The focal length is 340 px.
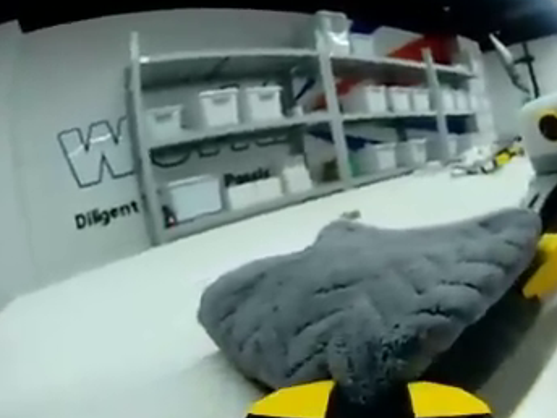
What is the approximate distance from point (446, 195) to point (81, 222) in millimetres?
2705

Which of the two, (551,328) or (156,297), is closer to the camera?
(551,328)

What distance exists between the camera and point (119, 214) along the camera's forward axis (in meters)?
2.680

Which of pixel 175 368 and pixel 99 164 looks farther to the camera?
pixel 99 164

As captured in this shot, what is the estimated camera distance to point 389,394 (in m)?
0.104

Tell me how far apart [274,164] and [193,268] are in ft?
8.349

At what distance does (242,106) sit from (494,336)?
2348 millimetres

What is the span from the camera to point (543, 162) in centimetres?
23.5

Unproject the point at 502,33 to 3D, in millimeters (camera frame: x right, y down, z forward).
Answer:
(3575, -3140, 4364)

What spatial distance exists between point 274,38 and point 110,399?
375.3cm

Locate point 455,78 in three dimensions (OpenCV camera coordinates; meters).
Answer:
(2.382, -1.901, 4.113)

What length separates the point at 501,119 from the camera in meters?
4.743

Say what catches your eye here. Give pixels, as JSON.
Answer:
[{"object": "white table", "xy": [81, 378]}, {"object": "grey towel", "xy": [373, 298]}]

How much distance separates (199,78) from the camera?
274.6 cm

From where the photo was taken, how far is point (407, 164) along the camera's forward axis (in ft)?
11.936

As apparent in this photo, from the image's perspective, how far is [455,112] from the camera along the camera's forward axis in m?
3.867

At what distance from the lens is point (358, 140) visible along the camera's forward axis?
148.67 inches

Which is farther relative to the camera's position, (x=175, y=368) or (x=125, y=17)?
(x=125, y=17)
